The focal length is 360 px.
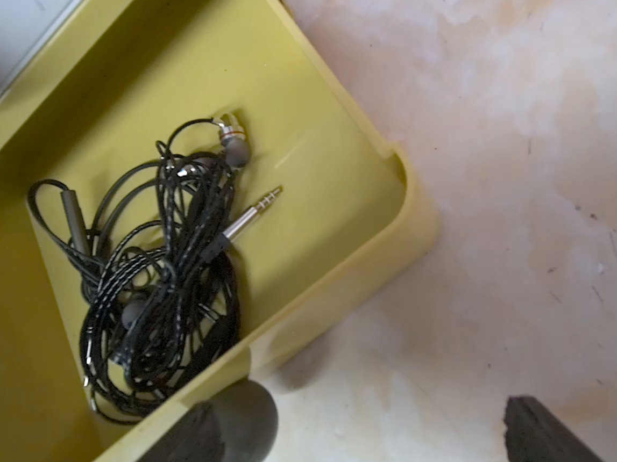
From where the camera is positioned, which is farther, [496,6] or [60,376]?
[60,376]

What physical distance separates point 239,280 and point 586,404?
0.143 metres

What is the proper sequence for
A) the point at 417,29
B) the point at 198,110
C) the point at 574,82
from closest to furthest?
1. the point at 574,82
2. the point at 417,29
3. the point at 198,110

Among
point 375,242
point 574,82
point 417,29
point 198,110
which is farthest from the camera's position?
point 198,110

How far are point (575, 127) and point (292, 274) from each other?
0.125 meters

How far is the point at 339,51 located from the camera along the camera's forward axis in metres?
0.173

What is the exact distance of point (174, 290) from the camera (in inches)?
6.58

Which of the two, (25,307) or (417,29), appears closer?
(417,29)

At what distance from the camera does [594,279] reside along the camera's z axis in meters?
0.112

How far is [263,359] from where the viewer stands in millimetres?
132

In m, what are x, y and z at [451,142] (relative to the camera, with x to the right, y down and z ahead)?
(0.059, -0.034, 0.142)

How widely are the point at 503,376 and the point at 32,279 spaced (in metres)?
0.243

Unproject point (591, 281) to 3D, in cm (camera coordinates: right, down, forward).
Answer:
(9.8, 1.6, 11.2)

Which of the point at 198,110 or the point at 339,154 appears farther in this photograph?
the point at 198,110

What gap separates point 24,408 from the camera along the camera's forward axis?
7.23 inches

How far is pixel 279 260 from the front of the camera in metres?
0.167

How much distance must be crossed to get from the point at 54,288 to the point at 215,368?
0.546 feet

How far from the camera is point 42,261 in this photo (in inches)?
9.22

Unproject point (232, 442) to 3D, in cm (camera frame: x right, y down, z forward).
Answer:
(-2.3, 6.3, 12.2)

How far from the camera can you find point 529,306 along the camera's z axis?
121 mm

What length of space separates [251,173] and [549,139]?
130 mm

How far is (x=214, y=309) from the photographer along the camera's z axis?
17.4 centimetres

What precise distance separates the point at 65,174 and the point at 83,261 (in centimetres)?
6.9
